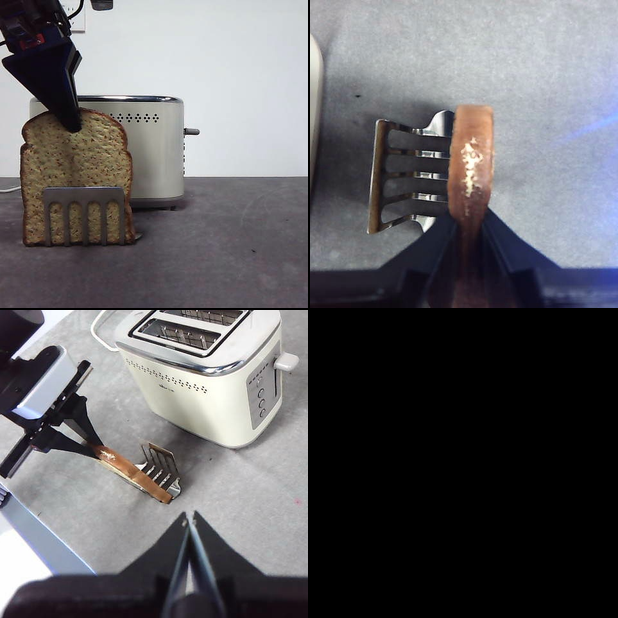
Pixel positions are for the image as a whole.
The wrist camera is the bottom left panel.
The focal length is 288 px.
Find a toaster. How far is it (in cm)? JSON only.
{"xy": [204, 373], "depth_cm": 36.0}
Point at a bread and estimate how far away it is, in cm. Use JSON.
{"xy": [133, 475], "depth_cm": 38.9}
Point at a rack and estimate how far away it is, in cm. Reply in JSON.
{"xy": [163, 467], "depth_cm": 51.3}
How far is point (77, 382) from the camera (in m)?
0.318
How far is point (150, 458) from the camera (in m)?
0.534
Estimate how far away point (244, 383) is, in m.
0.373
